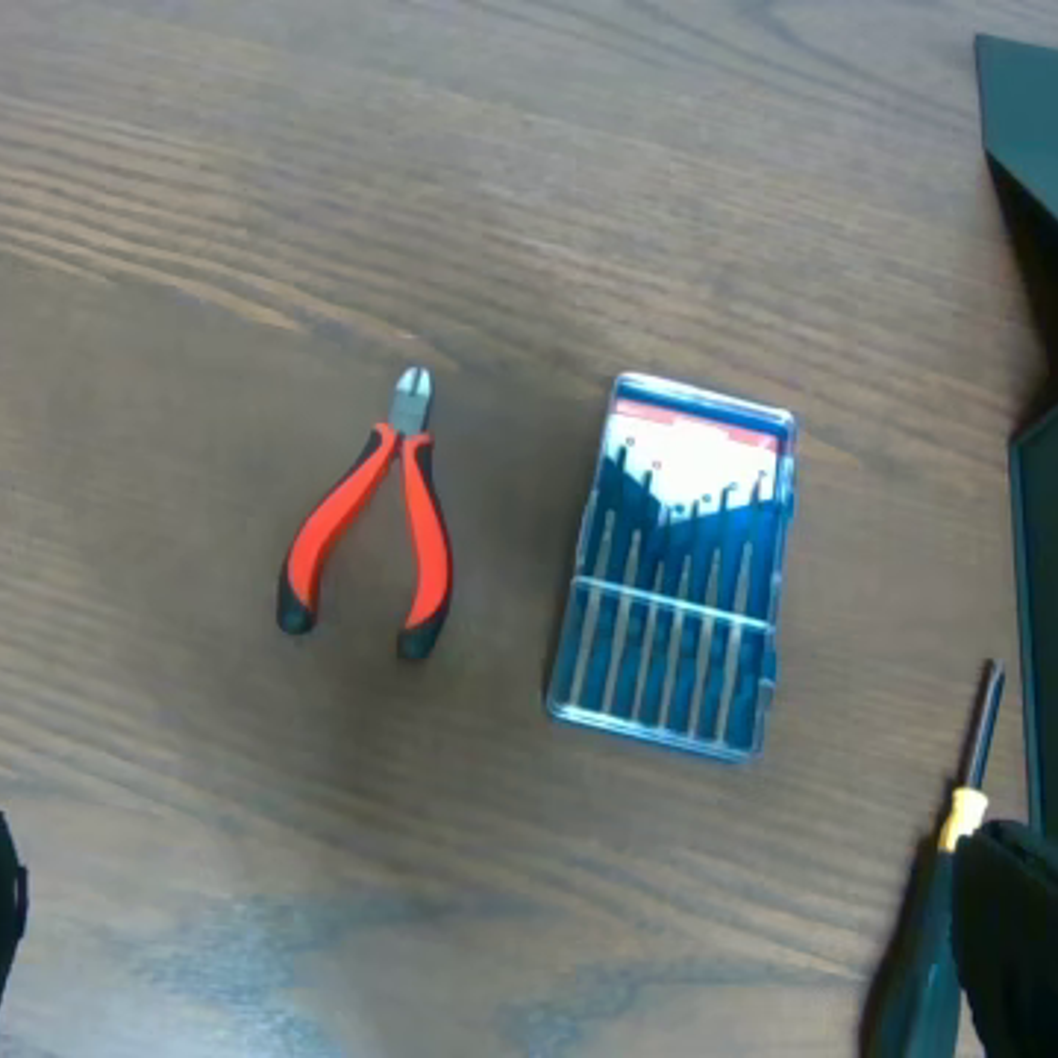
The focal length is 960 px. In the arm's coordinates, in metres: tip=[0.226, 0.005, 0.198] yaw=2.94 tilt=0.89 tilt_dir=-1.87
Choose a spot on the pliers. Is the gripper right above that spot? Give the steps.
Pliers: at (395, 436)
Going straight down, the gripper lands at: (401, 932)
Offset right in the image ≈ -0.009 m
Offset up in the image ≈ 0.164 m
Image right, in the arm's axes = (cos(yaw), sin(yaw)) = (cos(2.94), sin(2.94)) = (-0.980, 0.200)
Image up, in the arm's axes = (-sin(yaw), cos(yaw)) = (-0.200, -0.980)
Move = offset right * image right + offset up * image up = -0.009 * (-0.980, 0.200) + 0.164 * (-0.200, -0.980) = (-0.024, -0.163) m
Target = tip + move = (0.226, 0.005) + (-0.024, -0.163) = (0.202, -0.158) m
Distance to move = sqrt((-0.024)^2 + (-0.163)^2) = 0.165 m
Lined up (within 0.02 m)? 0.165 >= 0.02, so no
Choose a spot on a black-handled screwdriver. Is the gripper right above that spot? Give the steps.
Black-handled screwdriver: at (909, 1018)
Going straight down, the gripper lands at: (401, 932)
Offset right in the image ≈ 0.153 m
Offset up in the image ≈ -0.023 m
Image right, in the arm's axes = (cos(yaw), sin(yaw)) = (cos(2.94), sin(2.94)) = (-0.980, 0.200)
Image up, in the arm's axes = (-sin(yaw), cos(yaw)) = (-0.200, -0.980)
Move = offset right * image right + offset up * image up = 0.153 * (-0.980, 0.200) + (-0.023) * (-0.200, -0.980) = (-0.145, 0.053) m
Target = tip + move = (0.226, 0.005) + (-0.145, 0.053) = (0.081, 0.058) m
Distance to move = sqrt((-0.145)^2 + 0.053^2) = 0.154 m
Lined up (within 0.02 m)? 0.154 >= 0.02, so no
